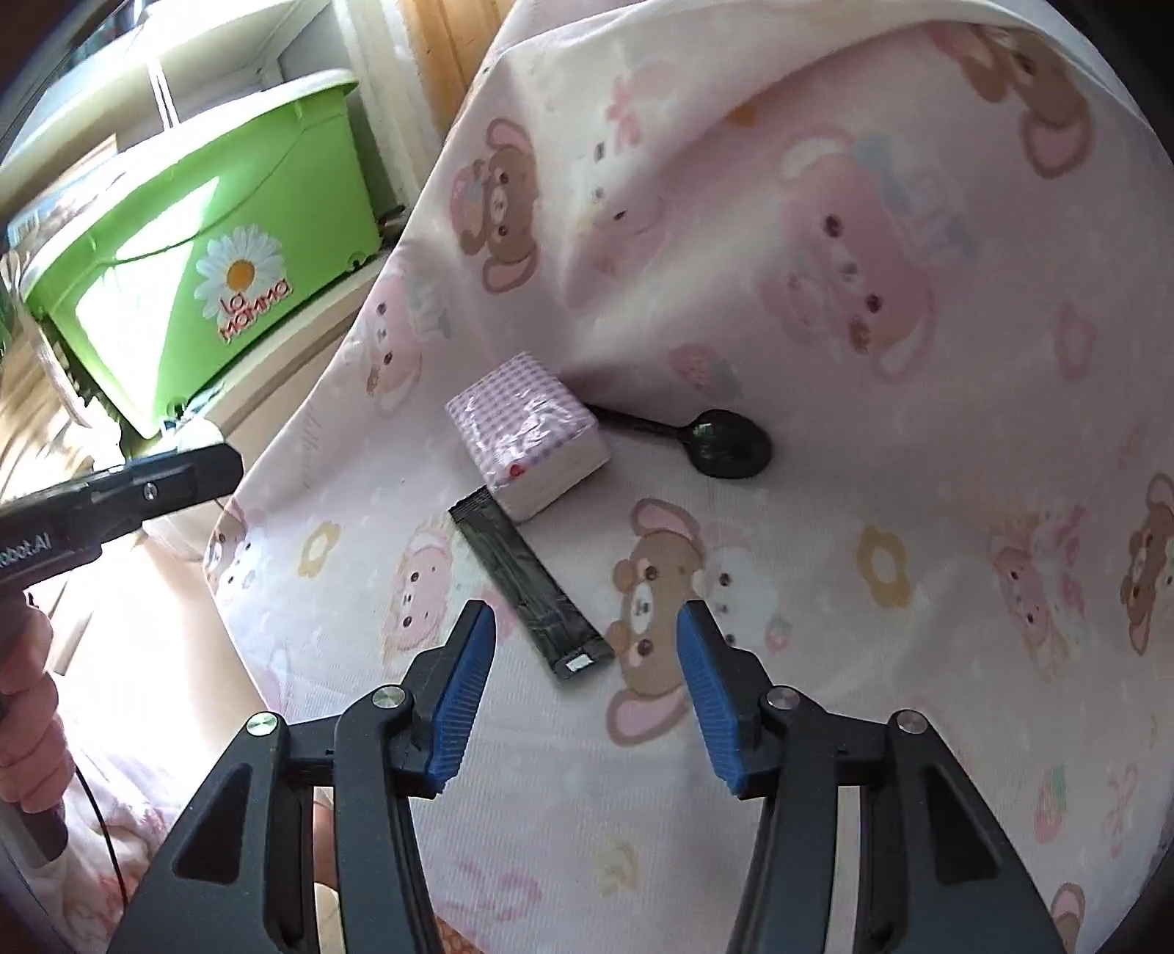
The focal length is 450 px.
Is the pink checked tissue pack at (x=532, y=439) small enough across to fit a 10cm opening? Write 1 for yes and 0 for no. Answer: 1
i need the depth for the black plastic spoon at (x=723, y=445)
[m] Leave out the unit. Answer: 0.188
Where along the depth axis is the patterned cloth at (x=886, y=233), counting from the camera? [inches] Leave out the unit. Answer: 3.7
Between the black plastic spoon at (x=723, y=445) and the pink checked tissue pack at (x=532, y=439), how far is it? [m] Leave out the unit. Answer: 0.082
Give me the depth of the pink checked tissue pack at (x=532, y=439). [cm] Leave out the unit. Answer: 18.2
